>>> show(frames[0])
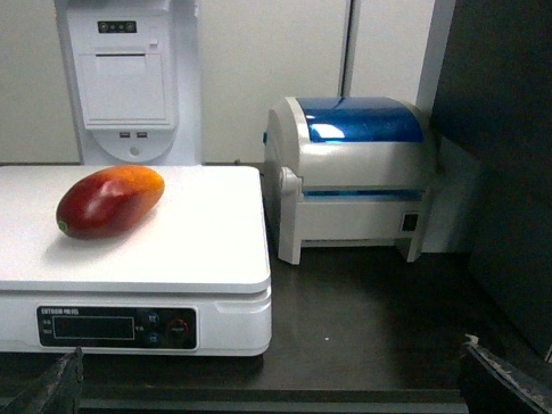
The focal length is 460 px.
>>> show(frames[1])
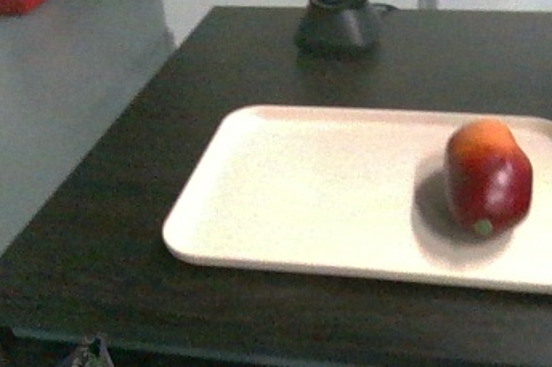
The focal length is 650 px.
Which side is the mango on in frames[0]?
left
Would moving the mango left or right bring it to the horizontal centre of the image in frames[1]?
left
